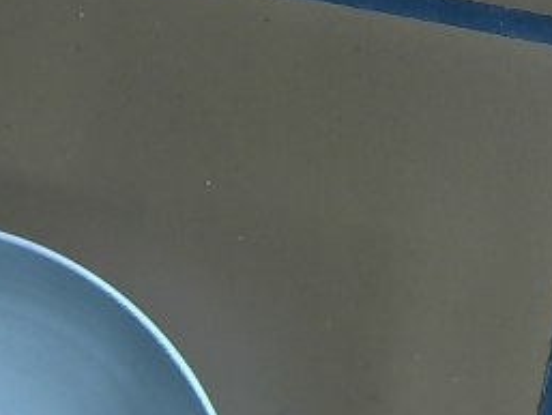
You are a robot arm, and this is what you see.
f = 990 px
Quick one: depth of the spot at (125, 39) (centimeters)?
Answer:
36.8 cm
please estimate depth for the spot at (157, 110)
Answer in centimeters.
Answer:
36.7 cm
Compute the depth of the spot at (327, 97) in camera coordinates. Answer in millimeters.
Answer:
355 mm
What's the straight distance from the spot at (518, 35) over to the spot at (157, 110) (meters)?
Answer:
0.132 m
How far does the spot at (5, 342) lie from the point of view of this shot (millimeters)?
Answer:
376 mm
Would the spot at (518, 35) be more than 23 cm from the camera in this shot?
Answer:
yep
